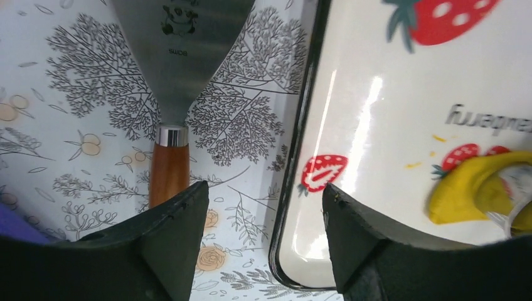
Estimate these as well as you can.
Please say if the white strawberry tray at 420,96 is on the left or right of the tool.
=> right
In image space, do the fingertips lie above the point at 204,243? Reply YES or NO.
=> YES
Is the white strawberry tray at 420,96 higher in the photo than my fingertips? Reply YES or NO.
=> YES
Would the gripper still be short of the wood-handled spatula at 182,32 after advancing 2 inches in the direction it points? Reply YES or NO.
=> YES
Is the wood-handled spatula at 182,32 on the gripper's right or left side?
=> left
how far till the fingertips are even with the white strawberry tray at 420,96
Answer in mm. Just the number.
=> 72
